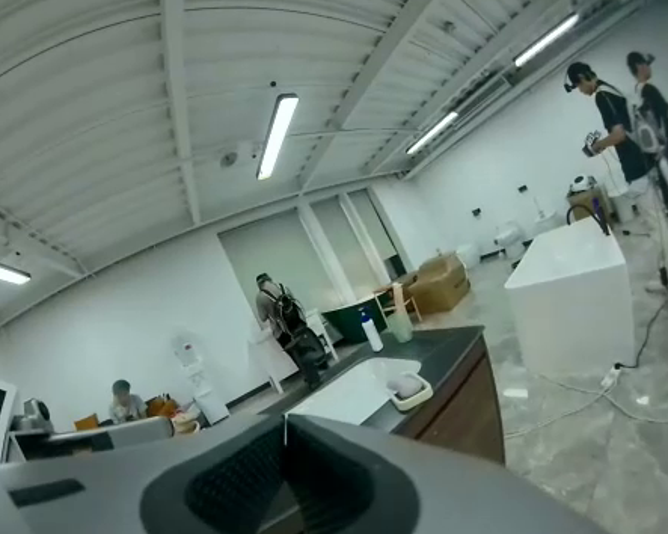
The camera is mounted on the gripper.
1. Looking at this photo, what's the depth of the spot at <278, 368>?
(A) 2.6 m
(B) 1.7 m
(A)
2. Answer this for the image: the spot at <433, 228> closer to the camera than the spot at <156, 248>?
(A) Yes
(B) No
(B)
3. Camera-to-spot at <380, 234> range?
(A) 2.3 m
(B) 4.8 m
(B)
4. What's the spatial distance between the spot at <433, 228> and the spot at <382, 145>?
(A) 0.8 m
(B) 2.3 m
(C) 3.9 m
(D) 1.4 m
(B)
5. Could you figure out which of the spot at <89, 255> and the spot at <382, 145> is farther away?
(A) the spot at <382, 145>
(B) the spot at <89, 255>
(A)
